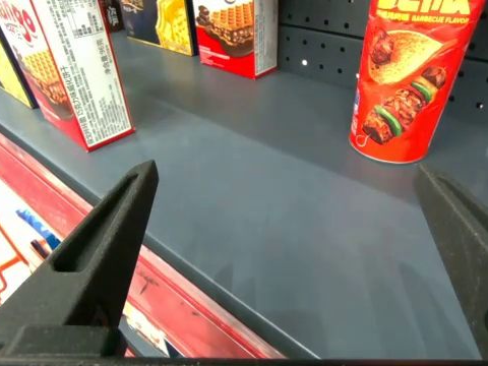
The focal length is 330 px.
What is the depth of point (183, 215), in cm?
25.8
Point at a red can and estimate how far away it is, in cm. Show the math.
Pixel: (403, 82)
Edge pixels: (360, 66), (453, 84)
Size in the image = sqrt((453 - 360)^2 + (84 - 66)^2) = 95 px
Physical size ≈ 7.4 cm
Depth = focal length * physical size / size in the image = 330 * 7.4 / 95 = 25.7 cm
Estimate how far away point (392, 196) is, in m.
0.273
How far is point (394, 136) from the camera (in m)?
0.288
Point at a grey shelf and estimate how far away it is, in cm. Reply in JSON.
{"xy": [276, 234], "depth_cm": 24.3}
